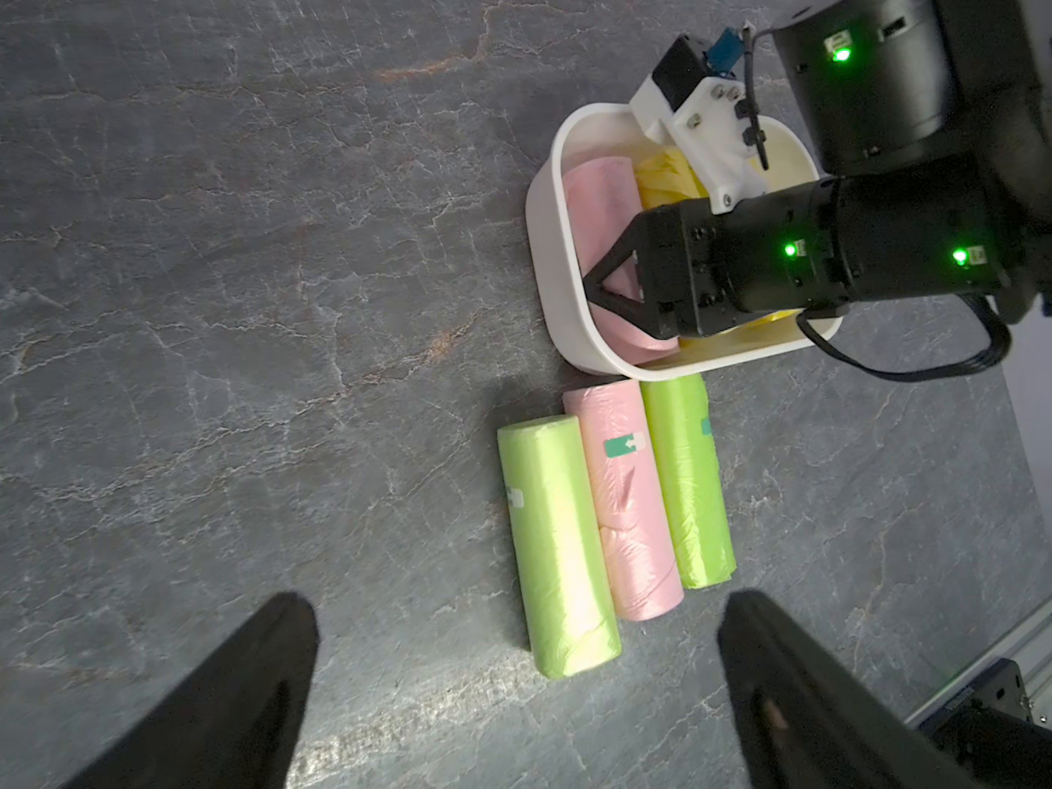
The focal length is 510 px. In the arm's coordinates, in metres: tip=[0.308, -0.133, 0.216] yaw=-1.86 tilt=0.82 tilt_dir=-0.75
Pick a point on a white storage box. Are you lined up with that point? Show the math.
White storage box: at (600, 129)
Where the gripper would land, going straight down: (347, 522)
Error right in the picture ≈ 0.127 m
Error up in the picture ≈ 0.219 m
Picture right, in the arm's axes = (cos(yaw), sin(yaw)) = (cos(-1.86), sin(-1.86)) = (-0.285, -0.958)
Picture up, in the arm's axes = (-sin(yaw), cos(yaw)) = (0.958, -0.285)
Move = error right · picture right + error up · picture up = 0.127 · (-0.285, -0.958) + 0.219 · (0.958, -0.285) = (0.174, -0.184) m
Target = tip + move = (0.308, -0.133) + (0.174, -0.184) = (0.482, -0.317) m
Length of the move = √(0.174² + (-0.184)²) = 0.253 m
Lined up (within 0.02 m)? 0.253 ≥ 0.02, so no
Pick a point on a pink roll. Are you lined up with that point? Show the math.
Pink roll: at (640, 562)
Where the gripper would land, going straight down: (347, 522)
Error right in the picture ≈ 0.159 m
Error up in the picture ≈ -0.024 m
Picture right, in the arm's axes = (cos(yaw), sin(yaw)) = (cos(-1.86), sin(-1.86)) = (-0.285, -0.958)
Picture up, in the arm's axes = (-sin(yaw), cos(yaw)) = (0.958, -0.285)
Move = error right · picture right + error up · picture up = 0.159 · (-0.285, -0.958) + (-0.024) · (0.958, -0.285) = (-0.068, -0.145) m
Target = tip + move = (0.308, -0.133) + (-0.068, -0.145) = (0.240, -0.278) m
Length of the move = √((-0.068)² + (-0.145)²) = 0.160 m
Lined up (within 0.02 m)? 0.160 ≥ 0.02, so no
